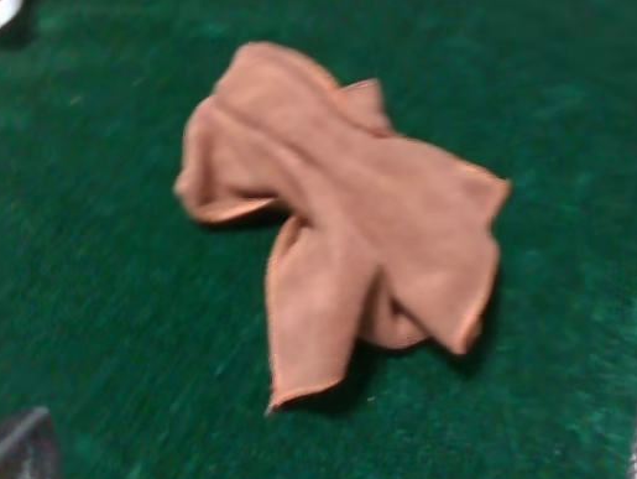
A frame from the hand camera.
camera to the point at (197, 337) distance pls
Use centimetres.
39
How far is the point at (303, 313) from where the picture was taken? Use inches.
15
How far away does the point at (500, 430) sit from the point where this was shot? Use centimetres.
40
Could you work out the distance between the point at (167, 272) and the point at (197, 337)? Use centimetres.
4
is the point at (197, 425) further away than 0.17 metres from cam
Yep.
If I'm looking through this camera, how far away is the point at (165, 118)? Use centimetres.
43
